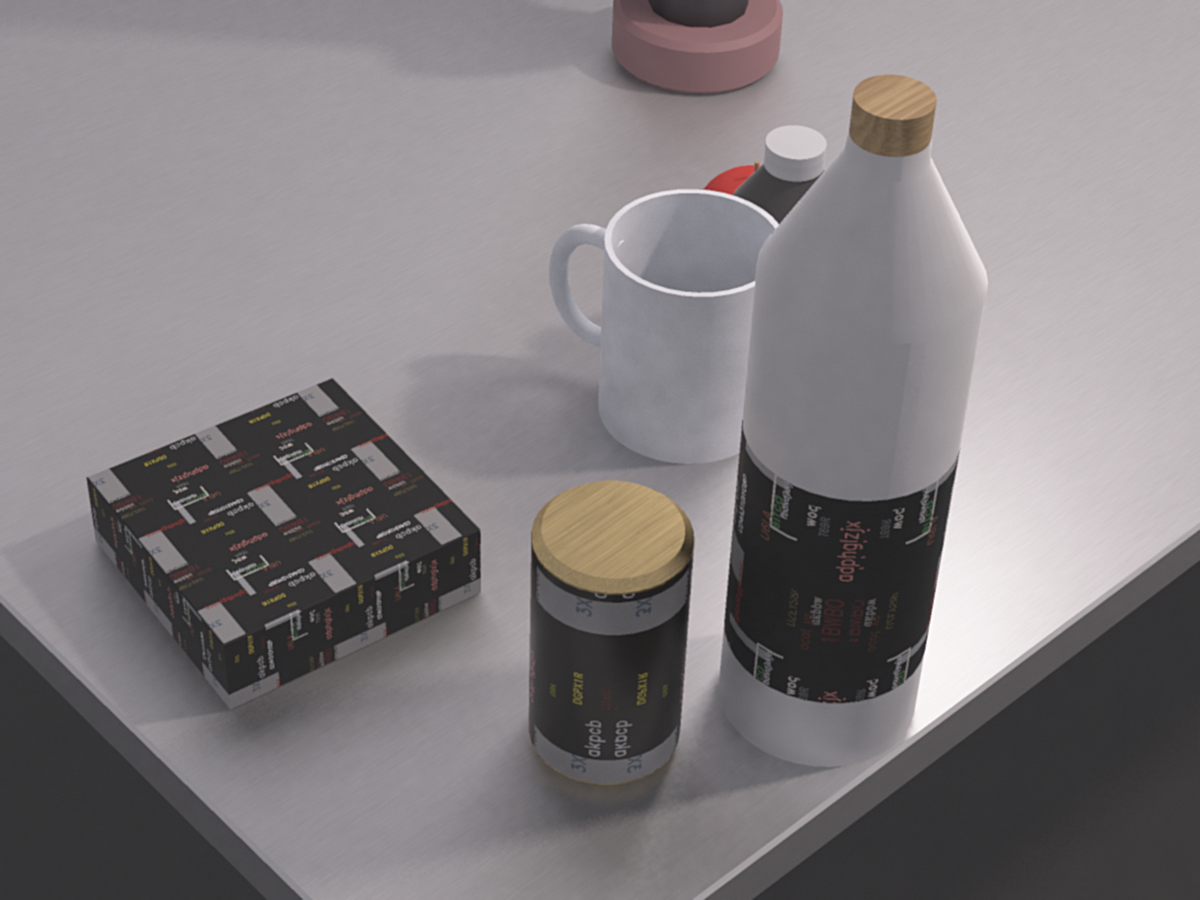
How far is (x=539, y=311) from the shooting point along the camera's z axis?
1.251m

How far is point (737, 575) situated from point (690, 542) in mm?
46

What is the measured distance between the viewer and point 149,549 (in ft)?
3.426

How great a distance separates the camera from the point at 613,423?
117.0cm

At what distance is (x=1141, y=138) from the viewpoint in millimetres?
1395

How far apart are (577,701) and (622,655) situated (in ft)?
0.114

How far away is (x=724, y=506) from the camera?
113.8cm

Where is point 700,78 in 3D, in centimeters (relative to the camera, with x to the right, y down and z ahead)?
(6.0, -22.2, 140.6)

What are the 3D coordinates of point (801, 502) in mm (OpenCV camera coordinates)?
(79, 21, 921)

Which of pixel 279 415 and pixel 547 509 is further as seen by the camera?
pixel 279 415

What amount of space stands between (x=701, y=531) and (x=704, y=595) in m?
0.044

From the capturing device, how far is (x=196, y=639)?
1031mm

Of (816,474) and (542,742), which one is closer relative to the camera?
(816,474)

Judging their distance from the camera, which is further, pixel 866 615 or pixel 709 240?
pixel 709 240

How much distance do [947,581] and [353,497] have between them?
28.0 cm

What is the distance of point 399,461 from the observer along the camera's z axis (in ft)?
3.589

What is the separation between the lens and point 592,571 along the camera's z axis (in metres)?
0.925

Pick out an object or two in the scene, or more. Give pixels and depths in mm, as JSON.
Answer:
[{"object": "box", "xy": [284, 539], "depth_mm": 1052}, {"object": "mug", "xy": [670, 334], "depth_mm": 1110}]
